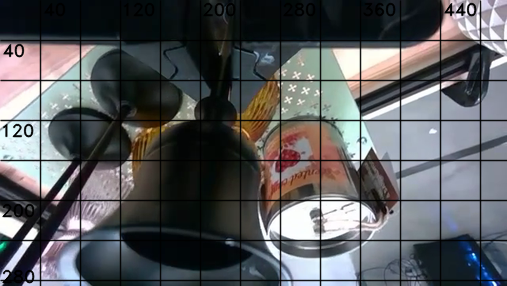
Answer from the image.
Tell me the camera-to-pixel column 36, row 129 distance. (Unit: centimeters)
~23.6 centimetres
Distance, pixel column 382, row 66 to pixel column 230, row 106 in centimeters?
~33.3 centimetres
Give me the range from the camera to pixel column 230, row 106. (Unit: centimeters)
~8.5 centimetres
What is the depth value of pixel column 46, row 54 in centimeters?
~33.0 centimetres
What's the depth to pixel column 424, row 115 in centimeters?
~147.8 centimetres
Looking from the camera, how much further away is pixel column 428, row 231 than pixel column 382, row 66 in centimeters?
~191.5 centimetres
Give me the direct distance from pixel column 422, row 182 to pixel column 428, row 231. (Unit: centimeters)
~71.2 centimetres
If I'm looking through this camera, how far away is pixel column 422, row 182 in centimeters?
~186.3 centimetres
